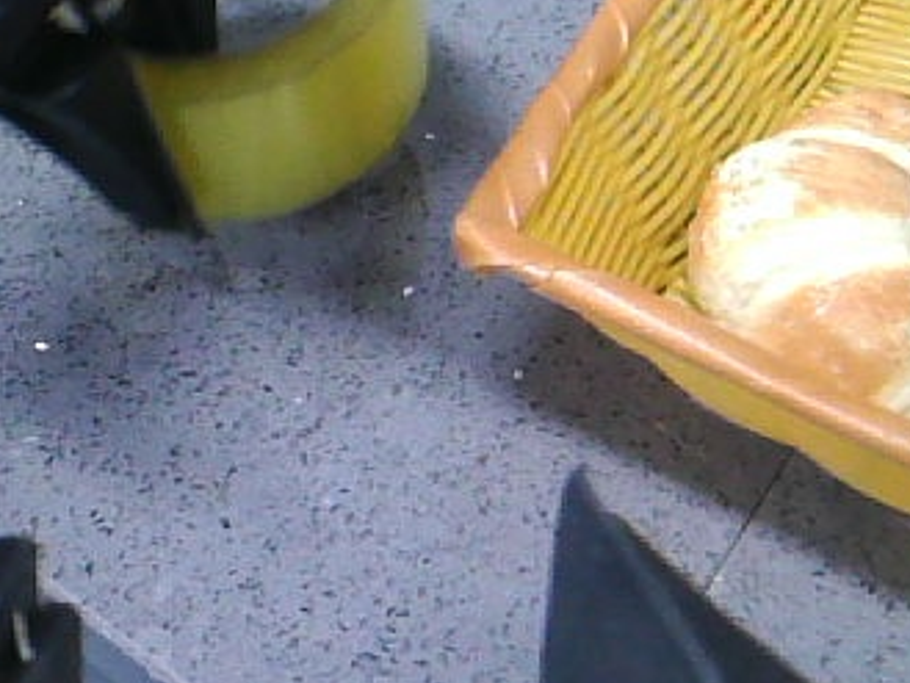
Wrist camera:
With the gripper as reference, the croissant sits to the right.
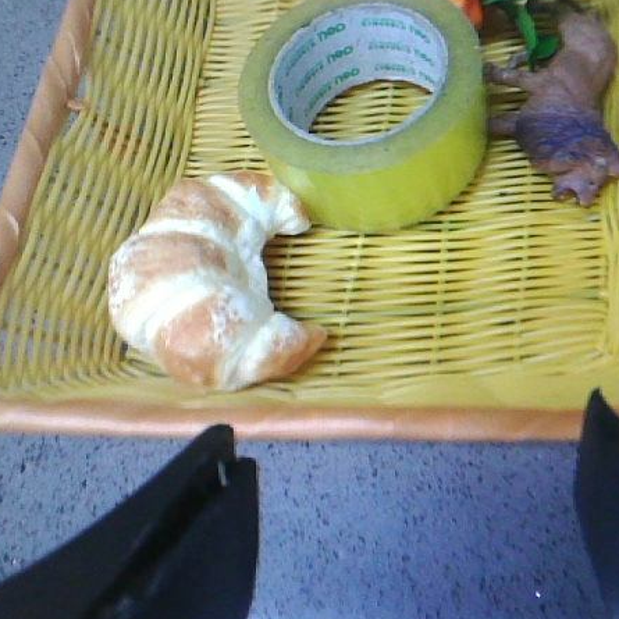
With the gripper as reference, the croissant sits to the left.
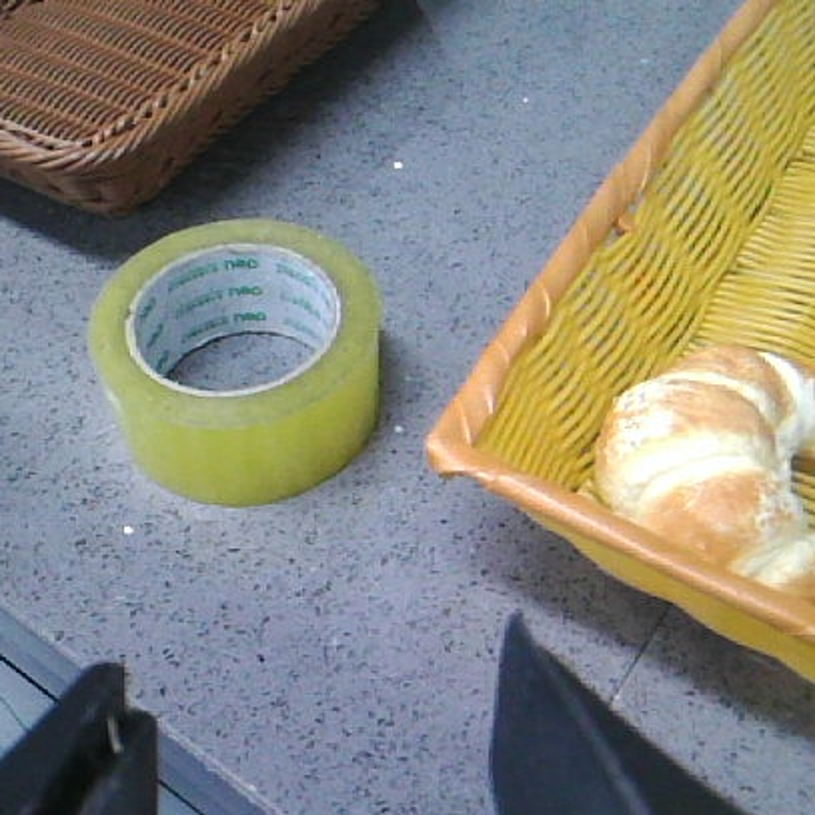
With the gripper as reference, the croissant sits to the right.
